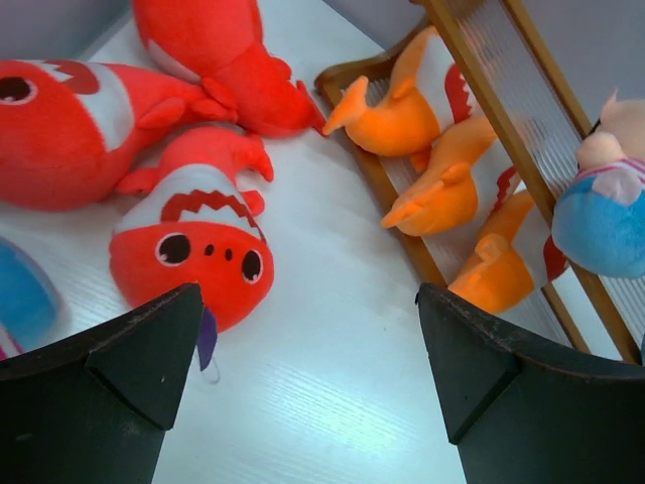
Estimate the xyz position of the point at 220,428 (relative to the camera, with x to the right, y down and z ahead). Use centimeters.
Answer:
(-8.8, 15.1, 32.8)

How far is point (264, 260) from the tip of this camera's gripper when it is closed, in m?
0.150

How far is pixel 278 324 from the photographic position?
0.374m

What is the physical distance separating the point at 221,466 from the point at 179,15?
37.2 cm

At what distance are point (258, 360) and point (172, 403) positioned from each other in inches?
9.44

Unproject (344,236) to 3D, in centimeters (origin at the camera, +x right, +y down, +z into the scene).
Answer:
(2.1, -1.2, 43.2)

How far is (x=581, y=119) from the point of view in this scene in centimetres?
39.6

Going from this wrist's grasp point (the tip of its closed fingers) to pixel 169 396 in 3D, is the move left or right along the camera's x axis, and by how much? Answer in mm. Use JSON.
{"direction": "left", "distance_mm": 42}

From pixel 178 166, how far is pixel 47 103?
8.9cm

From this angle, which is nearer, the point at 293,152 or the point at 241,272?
the point at 241,272

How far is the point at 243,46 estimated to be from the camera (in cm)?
35.0

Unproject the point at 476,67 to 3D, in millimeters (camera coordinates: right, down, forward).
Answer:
(136, -163, 353)

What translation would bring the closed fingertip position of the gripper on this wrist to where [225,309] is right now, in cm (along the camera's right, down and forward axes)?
(-6.2, 2.5, 11.8)

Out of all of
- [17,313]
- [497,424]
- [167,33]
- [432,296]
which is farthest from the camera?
[167,33]

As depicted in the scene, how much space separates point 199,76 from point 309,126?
0.131 meters

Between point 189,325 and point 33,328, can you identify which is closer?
point 189,325

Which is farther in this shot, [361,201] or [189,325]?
[361,201]

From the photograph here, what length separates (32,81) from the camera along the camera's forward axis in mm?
250

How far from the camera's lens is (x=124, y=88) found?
0.300 m

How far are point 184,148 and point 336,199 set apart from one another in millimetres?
180

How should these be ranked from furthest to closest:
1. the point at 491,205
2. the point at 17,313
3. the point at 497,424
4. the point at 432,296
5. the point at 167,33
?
the point at 491,205, the point at 167,33, the point at 17,313, the point at 432,296, the point at 497,424

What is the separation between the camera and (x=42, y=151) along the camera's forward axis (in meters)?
0.248

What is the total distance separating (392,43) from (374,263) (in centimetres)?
30.6

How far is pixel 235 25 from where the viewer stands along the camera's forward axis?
1.112 feet

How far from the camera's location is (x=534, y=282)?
42.1cm

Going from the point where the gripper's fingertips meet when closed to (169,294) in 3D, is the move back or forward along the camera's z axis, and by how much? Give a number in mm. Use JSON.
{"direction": "back", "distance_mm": 20}

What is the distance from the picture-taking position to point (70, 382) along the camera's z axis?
7.4 cm
